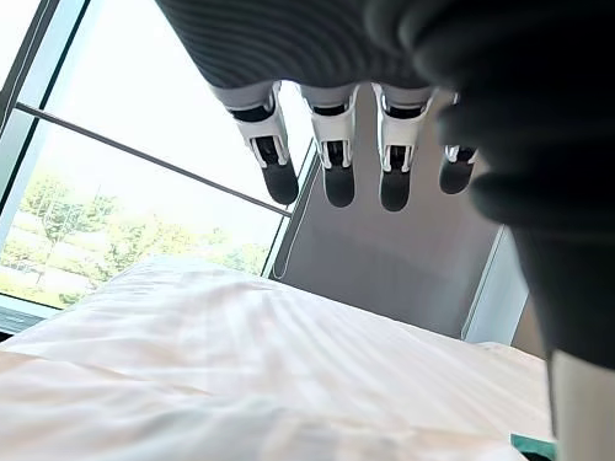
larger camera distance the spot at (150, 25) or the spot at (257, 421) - the spot at (150, 25)
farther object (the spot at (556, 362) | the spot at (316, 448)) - the spot at (316, 448)
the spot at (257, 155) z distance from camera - 15.5 cm
